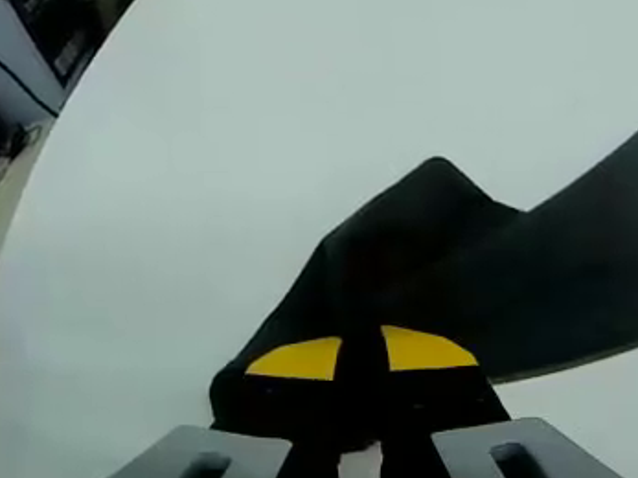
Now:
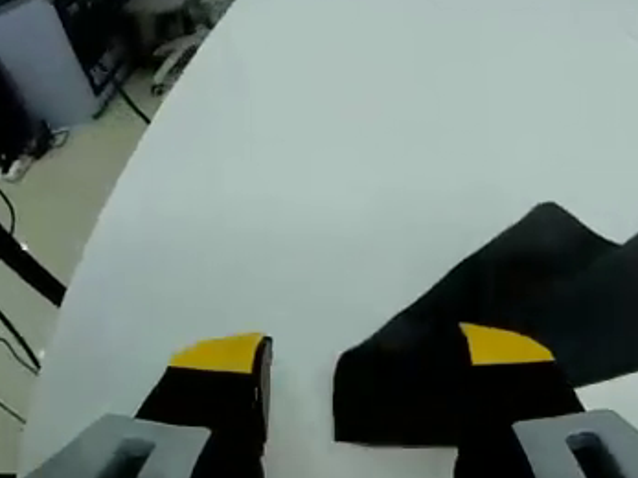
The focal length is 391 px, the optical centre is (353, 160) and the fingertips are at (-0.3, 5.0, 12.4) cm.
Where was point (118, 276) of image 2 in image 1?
[33, 286]
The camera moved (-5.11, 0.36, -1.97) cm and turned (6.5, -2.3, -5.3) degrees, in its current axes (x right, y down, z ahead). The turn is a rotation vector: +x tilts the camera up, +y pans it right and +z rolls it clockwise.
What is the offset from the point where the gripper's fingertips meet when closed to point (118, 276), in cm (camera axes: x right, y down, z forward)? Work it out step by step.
In image 1: (33, 286)
Lens distortion: too large to triangulate
Depth by eye ≈ 17.1 cm
Right of the camera ≈ -12.3 cm
Down from the camera ≈ 6.1 cm
From the fingertips = (right, down, depth) − fingertips = (-12.3, 6.1, 17.1) − (-0.3, 5.0, 12.4) = (-12.0, 1.1, 4.7) cm
Would the fingertips close on that exact spot? no
